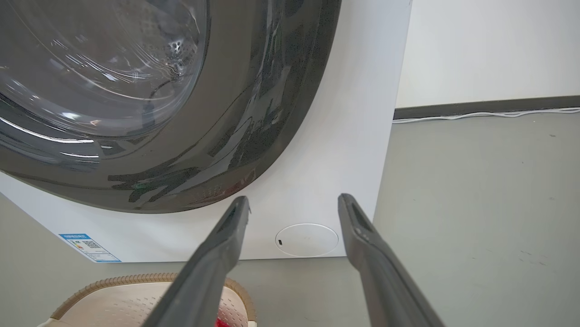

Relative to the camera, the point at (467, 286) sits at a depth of 373 millimeters.
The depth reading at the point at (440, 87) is 660 millimeters.
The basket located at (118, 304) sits 327 millimeters from the camera.
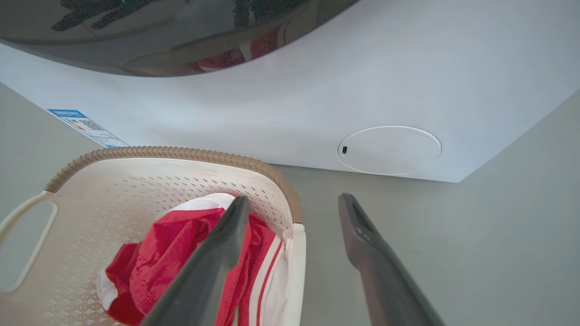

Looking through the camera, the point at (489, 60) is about 154 millimeters away.
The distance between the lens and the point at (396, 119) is 237 millimeters.
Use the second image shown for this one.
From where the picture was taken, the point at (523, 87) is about 168 millimeters away.
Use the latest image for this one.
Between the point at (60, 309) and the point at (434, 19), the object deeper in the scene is the point at (60, 309).
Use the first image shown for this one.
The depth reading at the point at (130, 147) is 239 millimeters.
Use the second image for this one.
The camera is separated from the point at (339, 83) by 201 millimeters.
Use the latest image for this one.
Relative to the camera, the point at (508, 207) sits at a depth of 298 millimeters.
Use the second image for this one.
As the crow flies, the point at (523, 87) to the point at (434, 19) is 105 millimeters.
